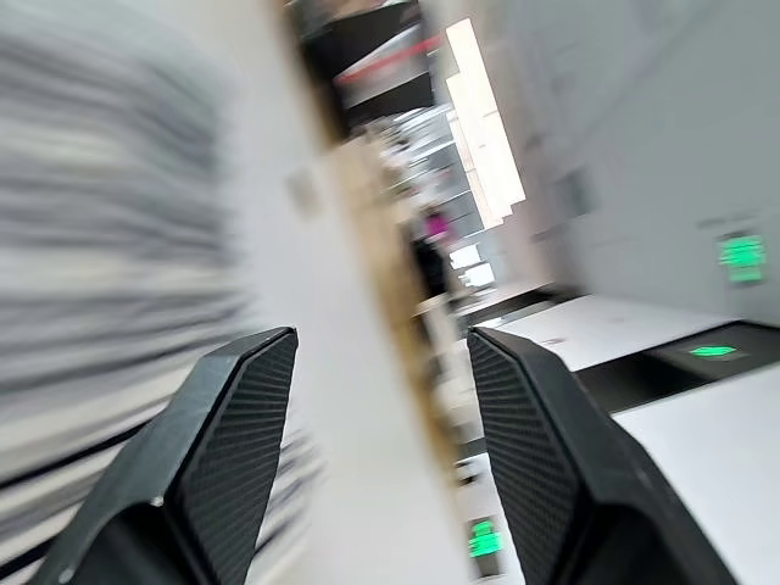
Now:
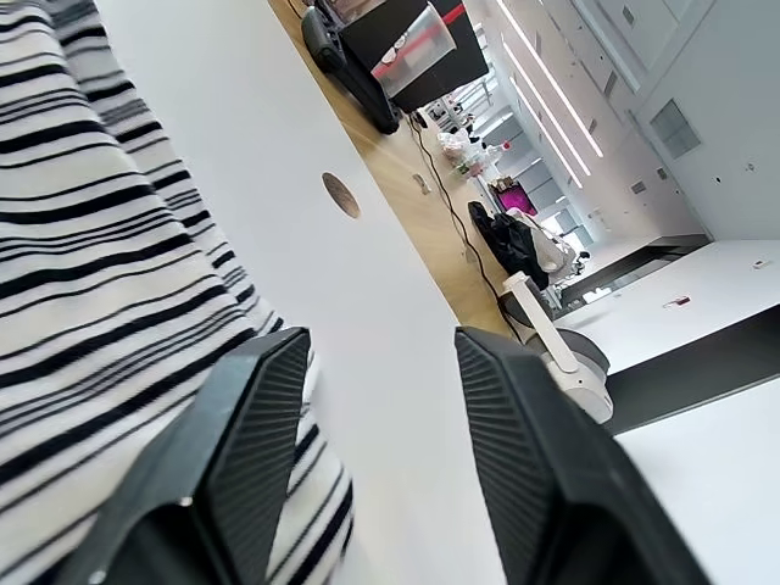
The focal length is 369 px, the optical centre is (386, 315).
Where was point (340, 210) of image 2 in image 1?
[299, 211]
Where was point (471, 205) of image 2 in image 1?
[403, 223]
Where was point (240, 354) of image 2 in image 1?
on the gripper
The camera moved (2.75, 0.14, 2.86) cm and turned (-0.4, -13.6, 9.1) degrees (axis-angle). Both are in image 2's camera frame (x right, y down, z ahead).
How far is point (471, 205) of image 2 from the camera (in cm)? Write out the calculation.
Match in image 1: (403, 223)
Lens distortion: small
Without the rotation = (403, 223) rotated by (0.4, 13.6, -9.1) degrees = (477, 208)
Parallax in x = 477 − 471 = 6 px, too small to triangulate
Estimated depth ≈ 111.3 cm
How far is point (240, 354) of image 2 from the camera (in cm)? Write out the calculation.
Match in image 1: it moves with the camera, so can't triangulate
Estimated depth ≈ 7.9 cm
